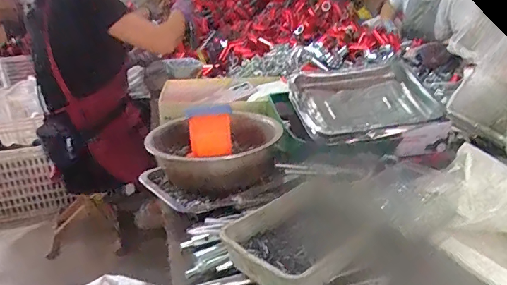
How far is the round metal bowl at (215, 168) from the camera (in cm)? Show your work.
Edge pixels: (144, 146), (283, 130)
Physical size ≈ 23.8 cm
Size in the image = sqrt((283 - 144)^2 + (146 - 130)^2) = 140 px
Focal length ≈ 400 px
Distance = focal length * physical size / size in the image = 400 * 23.8 / 140 = 68.0 cm
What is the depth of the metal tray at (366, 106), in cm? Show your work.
Edge pixels: (296, 114), (431, 92)
Physical size ≈ 26.0 cm
Size in the image = sqrt((431 - 296)^2 + (114 - 92)^2) = 137 px
Distance = focal length * physical size / size in the image = 400 * 26.0 / 137 = 75.9 cm
